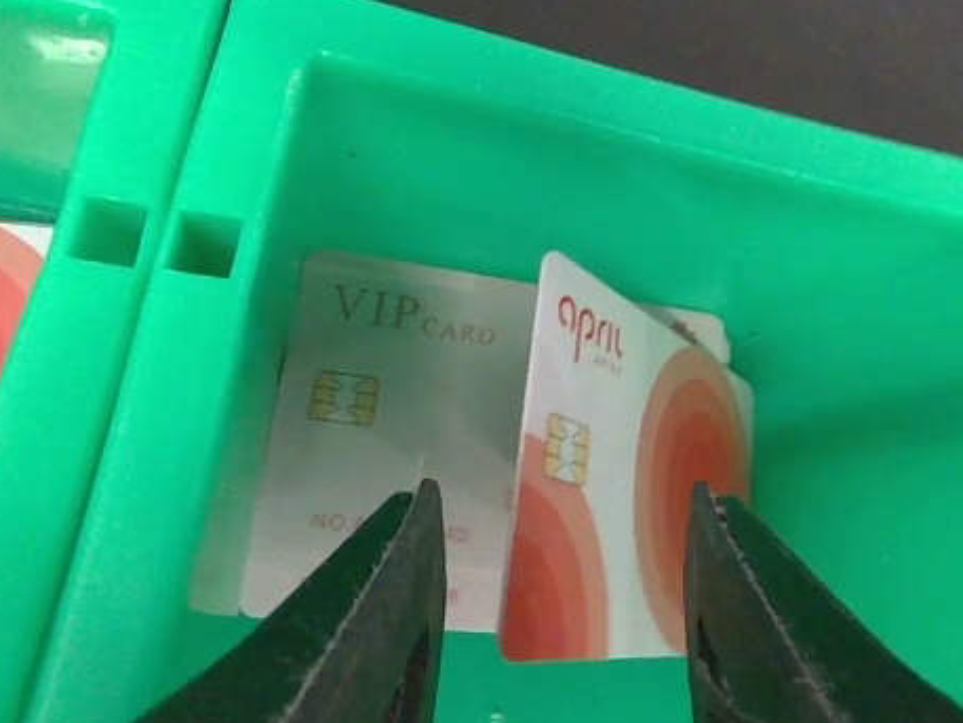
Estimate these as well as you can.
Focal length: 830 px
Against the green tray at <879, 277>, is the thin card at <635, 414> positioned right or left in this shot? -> left
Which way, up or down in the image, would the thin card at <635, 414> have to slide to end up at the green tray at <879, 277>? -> up
